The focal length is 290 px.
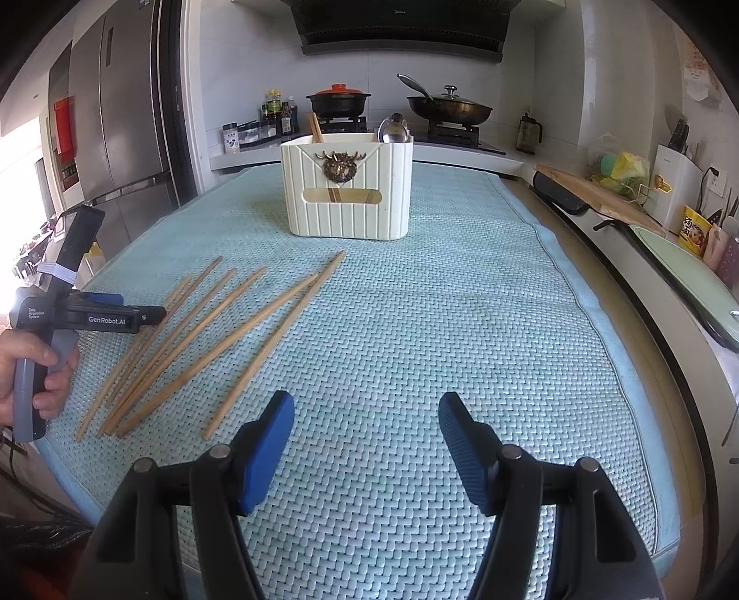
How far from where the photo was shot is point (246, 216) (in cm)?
43.4

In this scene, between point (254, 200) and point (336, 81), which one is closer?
point (254, 200)

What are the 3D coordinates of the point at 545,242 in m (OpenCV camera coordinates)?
(0.279, -0.119, 0.363)

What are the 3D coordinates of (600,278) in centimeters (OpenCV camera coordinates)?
(33.5, -5.9, 29.9)

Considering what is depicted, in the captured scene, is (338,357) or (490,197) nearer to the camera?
(338,357)

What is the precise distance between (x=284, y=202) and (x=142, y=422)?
43.2 cm

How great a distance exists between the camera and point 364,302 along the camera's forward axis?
0.26 meters

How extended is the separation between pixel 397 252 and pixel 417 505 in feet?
0.84

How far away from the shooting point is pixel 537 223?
0.42m

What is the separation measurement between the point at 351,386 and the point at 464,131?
39.65 inches

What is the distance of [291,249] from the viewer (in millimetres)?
330

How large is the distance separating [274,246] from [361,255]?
0.12 metres

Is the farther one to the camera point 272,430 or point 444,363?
point 444,363

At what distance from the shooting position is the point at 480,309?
24.8cm

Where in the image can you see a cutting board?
(596, 194)

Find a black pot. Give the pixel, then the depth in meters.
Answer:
[340,104], 0.818 meters

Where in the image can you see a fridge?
(116, 134)

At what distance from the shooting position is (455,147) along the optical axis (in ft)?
2.41

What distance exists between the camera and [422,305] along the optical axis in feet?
0.83

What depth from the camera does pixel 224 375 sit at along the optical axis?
0.19m

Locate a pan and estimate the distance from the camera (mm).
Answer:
[448, 109], 725 mm
